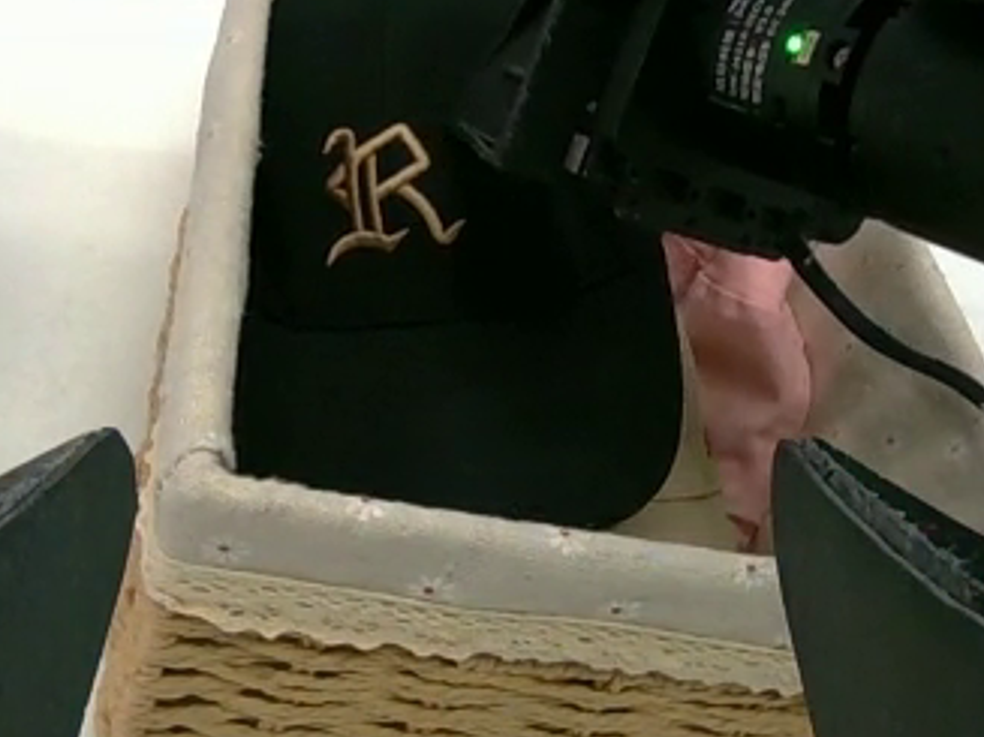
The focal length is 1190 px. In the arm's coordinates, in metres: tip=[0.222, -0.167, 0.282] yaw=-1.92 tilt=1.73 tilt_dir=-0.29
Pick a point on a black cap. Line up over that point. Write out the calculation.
Black cap: pixel (458, 335)
Where the gripper would land: below the image
Offset right in the image ≈ 0.039 m
Offset up in the image ≈ 0.172 m
Image right, in the arm's axes = (cos(yaw), sin(yaw)) = (cos(-1.92), sin(-1.92)) = (-0.342, -0.940)
Image up, in the arm's axes = (-sin(yaw), cos(yaw)) = (0.940, -0.342)
Move = offset right × image right + offset up × image up = 0.039 × (-0.342, -0.940) + 0.172 × (0.940, -0.342) = (0.148, -0.095) m
New position = tip + move = (0.222, -0.167) + (0.148, -0.095) = (0.370, -0.262) m
Distance to move = √(0.148² + (-0.095)²) = 0.176 m
Lined up to begin with (within 0.02 m)? 0.176 ≥ 0.02, so no
